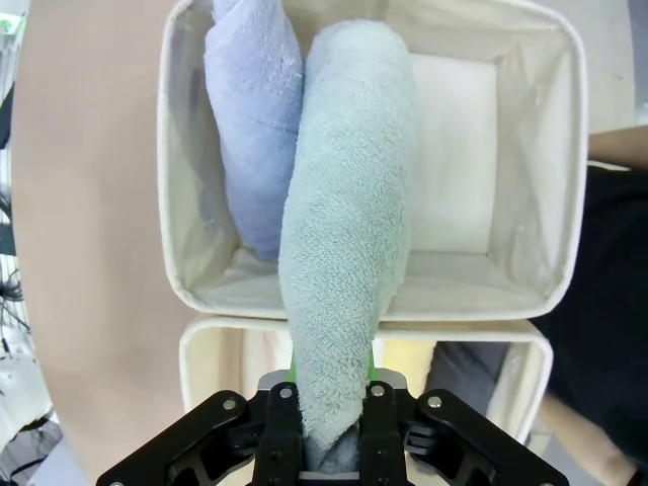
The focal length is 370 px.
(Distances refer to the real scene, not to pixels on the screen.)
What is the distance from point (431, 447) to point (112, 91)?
1.397 feet

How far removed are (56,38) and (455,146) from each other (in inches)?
19.33

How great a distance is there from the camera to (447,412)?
93mm

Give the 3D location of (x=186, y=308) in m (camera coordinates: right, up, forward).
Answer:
(-0.153, -0.064, 0.388)

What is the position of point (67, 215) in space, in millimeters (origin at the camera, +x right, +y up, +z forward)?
(-312, 43, 369)

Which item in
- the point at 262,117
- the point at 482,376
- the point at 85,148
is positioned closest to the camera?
the point at 262,117

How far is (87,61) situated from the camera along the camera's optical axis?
323 millimetres

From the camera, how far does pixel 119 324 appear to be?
0.40 m

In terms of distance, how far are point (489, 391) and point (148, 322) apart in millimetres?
379

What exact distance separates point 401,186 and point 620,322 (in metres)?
0.30

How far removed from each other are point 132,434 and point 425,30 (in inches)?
24.19

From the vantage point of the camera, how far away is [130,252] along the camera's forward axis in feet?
1.23

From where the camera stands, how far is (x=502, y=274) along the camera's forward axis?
1.018 feet

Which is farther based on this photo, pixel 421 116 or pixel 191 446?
pixel 421 116

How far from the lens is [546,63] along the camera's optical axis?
0.22 metres

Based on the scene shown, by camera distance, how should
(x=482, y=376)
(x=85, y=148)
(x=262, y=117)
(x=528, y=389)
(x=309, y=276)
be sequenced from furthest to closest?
1. (x=85, y=148)
2. (x=482, y=376)
3. (x=528, y=389)
4. (x=262, y=117)
5. (x=309, y=276)

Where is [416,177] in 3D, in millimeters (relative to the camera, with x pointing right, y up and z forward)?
(88, 70, 341)

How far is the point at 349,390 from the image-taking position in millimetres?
100

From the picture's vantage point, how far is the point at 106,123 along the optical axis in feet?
1.12

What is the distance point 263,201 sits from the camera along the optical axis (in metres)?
0.29

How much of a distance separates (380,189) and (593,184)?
38.5 cm

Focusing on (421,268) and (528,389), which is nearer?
(528,389)

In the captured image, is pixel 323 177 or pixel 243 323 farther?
pixel 243 323
